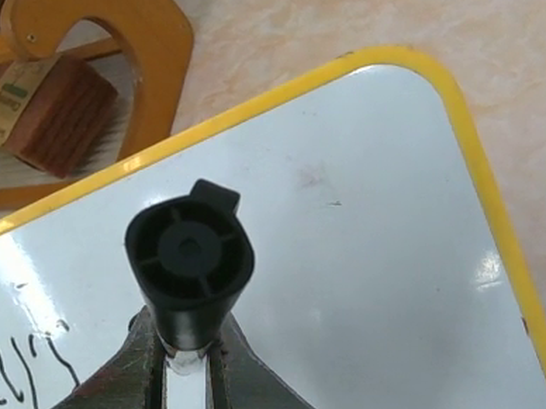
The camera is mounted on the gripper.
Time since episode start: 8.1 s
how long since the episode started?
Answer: 8.1 s
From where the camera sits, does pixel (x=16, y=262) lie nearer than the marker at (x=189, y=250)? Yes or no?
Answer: No
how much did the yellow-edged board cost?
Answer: Can't tell its price from a photo.
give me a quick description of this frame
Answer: A gripper holds a black cylindrical object over a white board with a yellow border, with a few dark strokes at the lower left and a reddish-brown block at the upper left.
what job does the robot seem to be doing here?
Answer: Probably writing or drawing on a board
